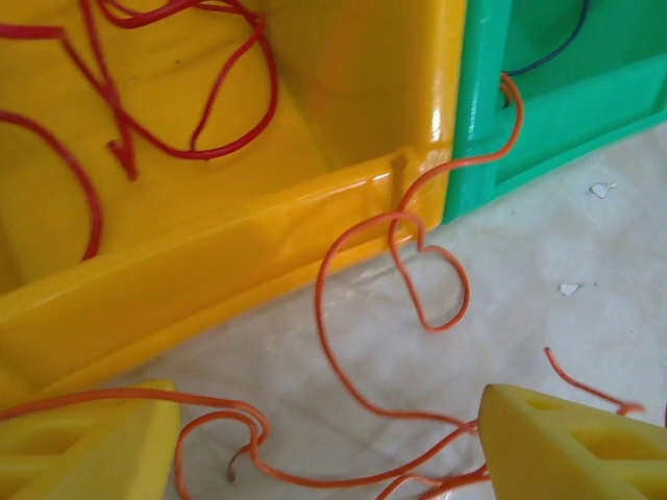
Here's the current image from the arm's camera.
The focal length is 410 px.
end-effector offset to the yellow bin located at x=261, y=229 (inches; positive means right and down and forward):
-0.6, -1.5, +0.5
the green bin located at x=542, y=94 side relative to gripper (left/right):
right
Wrist camera up/down from the gripper's centerline toward the green bin located at x=542, y=94:
up
